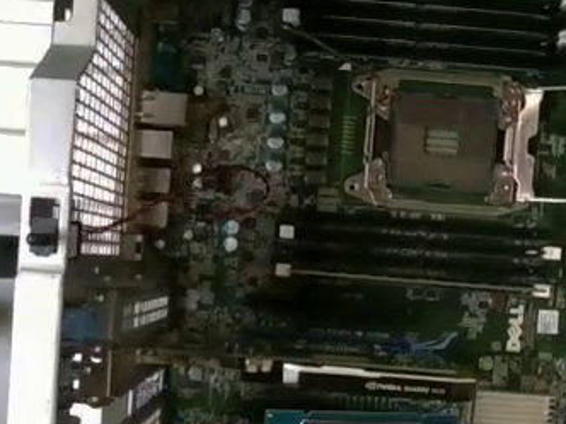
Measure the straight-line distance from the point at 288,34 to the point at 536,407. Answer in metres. approximately 0.249 m
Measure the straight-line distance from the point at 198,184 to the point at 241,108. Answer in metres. approximately 0.050 m
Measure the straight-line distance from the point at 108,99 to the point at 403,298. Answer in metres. approximately 0.186 m
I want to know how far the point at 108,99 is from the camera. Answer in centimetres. approximately 30.5 cm
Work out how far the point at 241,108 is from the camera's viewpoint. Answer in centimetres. approximately 38.6 cm
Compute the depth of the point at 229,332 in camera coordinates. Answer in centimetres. approximately 37.7 cm
